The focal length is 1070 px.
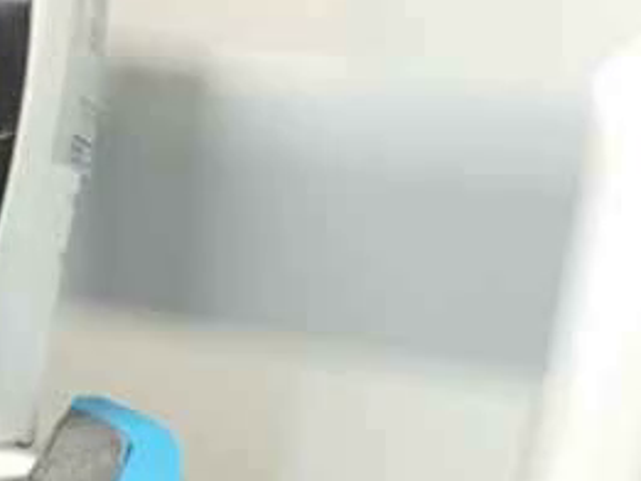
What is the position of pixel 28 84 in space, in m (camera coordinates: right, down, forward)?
(-0.032, -0.017, 0.116)

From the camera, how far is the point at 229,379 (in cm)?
104.9

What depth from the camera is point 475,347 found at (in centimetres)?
19.6

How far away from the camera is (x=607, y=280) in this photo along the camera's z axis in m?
0.190

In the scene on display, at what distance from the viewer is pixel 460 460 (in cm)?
34.1

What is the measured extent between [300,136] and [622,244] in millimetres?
60

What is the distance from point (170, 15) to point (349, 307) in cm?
82.2

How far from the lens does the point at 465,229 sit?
0.637 feet

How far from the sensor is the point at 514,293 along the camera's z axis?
0.194 meters

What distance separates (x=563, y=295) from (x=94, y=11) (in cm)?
10.5

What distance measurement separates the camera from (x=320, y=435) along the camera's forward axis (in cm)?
47.9

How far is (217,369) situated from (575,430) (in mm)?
874

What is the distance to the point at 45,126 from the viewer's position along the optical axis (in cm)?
11.8

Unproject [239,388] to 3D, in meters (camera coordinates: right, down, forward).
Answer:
(-0.080, 0.148, 1.048)

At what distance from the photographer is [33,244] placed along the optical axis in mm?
120

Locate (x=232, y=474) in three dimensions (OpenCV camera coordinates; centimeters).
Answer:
(-9.0, 24.0, 107.3)
